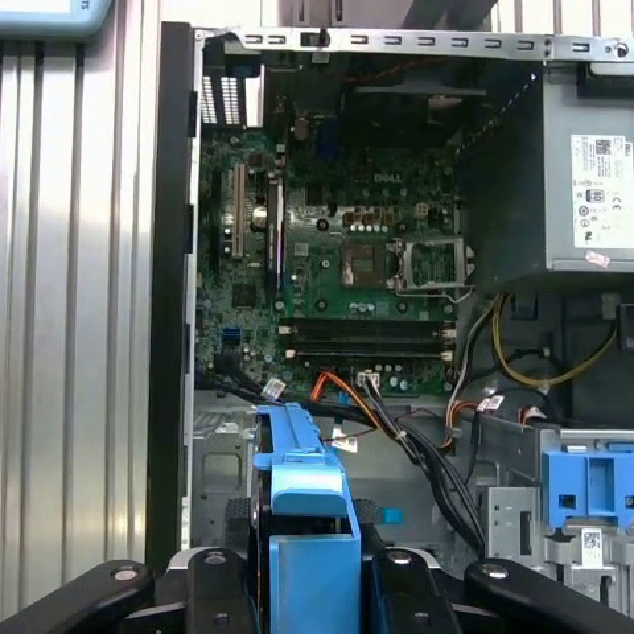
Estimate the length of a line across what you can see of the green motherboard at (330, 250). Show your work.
Physical span ≈ 20.1 cm
Edges: (325, 369), (335, 154)
Span in the image = √((335 − 325)² + (369 − 154)²) = 215 px
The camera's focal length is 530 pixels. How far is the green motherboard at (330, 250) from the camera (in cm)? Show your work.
Depth = focal length × physical span ÷ span in the image = 530 × 20.1 ÷ 215 = 49.5 cm
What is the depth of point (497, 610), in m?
0.104
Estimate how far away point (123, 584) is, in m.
0.101
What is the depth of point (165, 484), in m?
0.318
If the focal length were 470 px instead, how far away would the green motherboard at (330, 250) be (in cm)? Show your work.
Depth = focal length × physical span ÷ span in the image = 470 × 20.1 ÷ 215 = 43.9 cm
